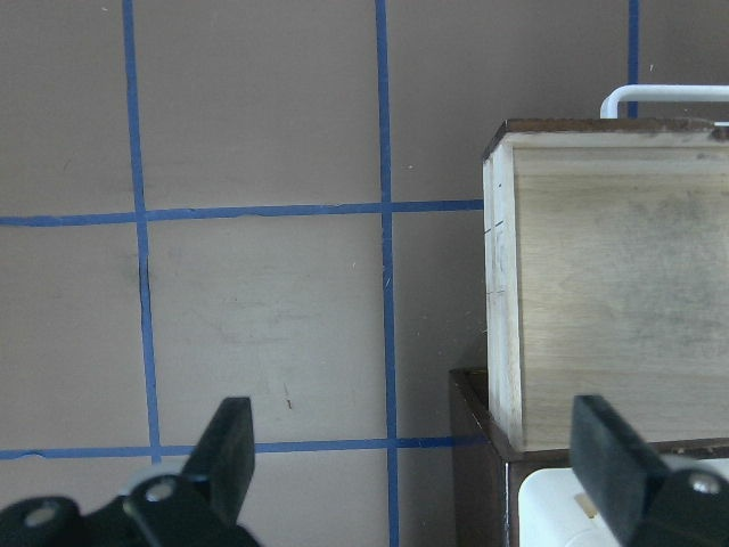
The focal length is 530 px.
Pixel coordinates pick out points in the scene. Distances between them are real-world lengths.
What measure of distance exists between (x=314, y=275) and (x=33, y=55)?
34.1 cm

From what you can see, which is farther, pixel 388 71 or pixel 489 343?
pixel 388 71

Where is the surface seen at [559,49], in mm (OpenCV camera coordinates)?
(178, -213, 510)

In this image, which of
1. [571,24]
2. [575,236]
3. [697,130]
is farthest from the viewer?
[571,24]

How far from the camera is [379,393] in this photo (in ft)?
1.75

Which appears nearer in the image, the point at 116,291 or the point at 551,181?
the point at 551,181

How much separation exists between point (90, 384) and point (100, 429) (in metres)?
0.05

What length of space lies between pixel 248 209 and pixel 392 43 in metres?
0.21

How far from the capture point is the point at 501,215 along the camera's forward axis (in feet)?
1.23

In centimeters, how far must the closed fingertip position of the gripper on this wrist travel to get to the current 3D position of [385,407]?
38.7

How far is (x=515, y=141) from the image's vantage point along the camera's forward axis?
36.8cm

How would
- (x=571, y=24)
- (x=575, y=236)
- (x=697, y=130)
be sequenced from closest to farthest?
(x=697, y=130)
(x=575, y=236)
(x=571, y=24)

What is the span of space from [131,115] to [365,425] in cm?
37.9

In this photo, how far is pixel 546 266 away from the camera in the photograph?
413 millimetres

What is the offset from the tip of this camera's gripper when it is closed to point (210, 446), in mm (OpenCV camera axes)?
(-47, -1, -43)

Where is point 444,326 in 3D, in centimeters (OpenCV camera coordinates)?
(7.0, 5.4, 52.8)

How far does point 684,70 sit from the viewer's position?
51.1cm

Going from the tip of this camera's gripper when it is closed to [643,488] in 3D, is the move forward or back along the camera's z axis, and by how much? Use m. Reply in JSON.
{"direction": "back", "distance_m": 0.054}

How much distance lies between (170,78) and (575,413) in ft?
1.63

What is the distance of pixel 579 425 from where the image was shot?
13.7 centimetres

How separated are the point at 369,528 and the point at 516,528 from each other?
26.3 cm

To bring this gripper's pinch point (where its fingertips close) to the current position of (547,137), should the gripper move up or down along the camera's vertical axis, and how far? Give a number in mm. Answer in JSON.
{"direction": "up", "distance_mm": 130}

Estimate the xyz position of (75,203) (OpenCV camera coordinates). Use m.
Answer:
(-0.290, -0.067, 0.517)

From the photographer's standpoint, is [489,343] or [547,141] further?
[489,343]

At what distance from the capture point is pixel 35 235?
519 mm

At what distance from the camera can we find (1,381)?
1.737 ft

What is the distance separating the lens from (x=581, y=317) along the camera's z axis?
0.41 metres
